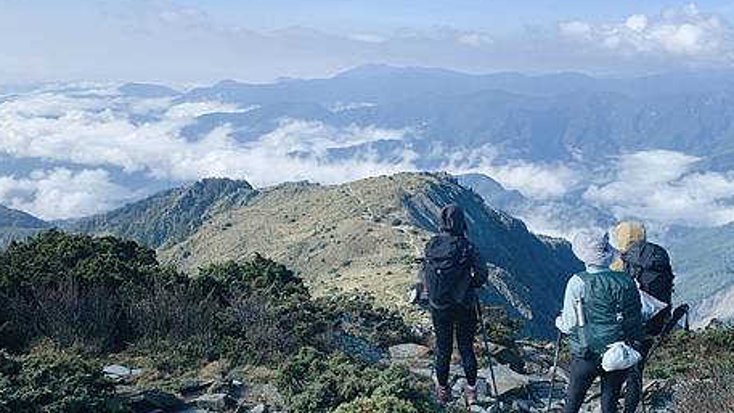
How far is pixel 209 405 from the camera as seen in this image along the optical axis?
867cm

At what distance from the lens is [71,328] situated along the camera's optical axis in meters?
10.8

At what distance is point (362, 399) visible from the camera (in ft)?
25.0

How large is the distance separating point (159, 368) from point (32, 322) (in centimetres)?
211

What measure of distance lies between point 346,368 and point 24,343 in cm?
458

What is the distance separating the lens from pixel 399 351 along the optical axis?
1312 centimetres

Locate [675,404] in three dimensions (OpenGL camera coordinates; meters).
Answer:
(3.57, -2.29, -8.78)

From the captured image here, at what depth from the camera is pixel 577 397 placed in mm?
7299

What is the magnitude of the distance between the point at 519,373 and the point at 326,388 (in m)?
4.73

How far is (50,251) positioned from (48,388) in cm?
667

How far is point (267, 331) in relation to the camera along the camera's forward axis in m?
10.9

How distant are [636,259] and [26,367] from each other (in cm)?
661

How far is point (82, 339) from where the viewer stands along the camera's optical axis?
10.8 m

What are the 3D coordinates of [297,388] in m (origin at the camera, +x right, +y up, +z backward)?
(-0.81, -2.13, -9.05)

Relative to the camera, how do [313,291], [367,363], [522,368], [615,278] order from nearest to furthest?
1. [615,278]
2. [367,363]
3. [522,368]
4. [313,291]

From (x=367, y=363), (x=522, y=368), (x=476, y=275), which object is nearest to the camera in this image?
(x=476, y=275)

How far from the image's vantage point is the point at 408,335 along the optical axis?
583 inches

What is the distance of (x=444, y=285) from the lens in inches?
342

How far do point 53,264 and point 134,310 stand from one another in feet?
7.02

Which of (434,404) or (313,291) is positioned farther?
(313,291)

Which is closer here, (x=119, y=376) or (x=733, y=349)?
(x=119, y=376)

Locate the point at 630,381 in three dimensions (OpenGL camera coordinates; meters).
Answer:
(2.92, -1.94, -8.41)

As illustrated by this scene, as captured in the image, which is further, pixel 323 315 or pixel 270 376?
pixel 323 315
